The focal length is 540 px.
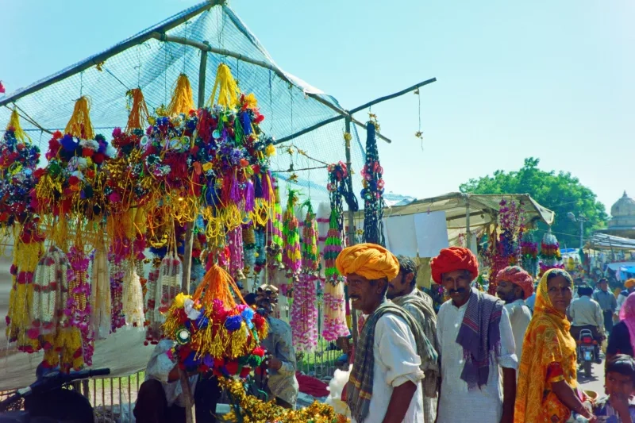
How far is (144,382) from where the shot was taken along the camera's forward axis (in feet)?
14.4

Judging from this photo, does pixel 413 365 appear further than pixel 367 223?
No

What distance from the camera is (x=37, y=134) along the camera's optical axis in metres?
5.93

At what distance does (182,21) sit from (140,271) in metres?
2.41

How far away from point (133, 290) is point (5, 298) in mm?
2122

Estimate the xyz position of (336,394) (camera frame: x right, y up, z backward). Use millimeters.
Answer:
(129, -1218, -3611)

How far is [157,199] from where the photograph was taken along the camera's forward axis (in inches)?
139

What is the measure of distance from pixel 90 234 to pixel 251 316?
1560 millimetres

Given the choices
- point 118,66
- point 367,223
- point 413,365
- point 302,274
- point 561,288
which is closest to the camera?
point 413,365

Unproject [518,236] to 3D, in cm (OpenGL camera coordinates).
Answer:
(402, -49, -1086)

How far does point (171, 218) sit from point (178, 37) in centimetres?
136

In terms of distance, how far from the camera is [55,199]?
3777 mm

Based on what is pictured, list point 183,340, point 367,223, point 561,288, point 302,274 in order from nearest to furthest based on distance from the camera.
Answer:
point 183,340, point 561,288, point 367,223, point 302,274

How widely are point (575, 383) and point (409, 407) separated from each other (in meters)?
1.84

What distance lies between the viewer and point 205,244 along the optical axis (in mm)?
4555

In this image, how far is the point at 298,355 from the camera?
27.9 ft

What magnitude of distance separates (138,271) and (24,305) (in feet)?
3.25

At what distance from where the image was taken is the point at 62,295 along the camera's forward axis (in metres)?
4.88

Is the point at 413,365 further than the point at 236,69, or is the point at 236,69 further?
the point at 236,69

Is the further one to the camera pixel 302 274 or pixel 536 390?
pixel 302 274

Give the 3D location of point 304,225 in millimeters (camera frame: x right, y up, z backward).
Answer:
(-181, -197, -7496)

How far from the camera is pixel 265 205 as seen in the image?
3.72 metres

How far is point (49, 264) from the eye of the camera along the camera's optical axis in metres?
4.79
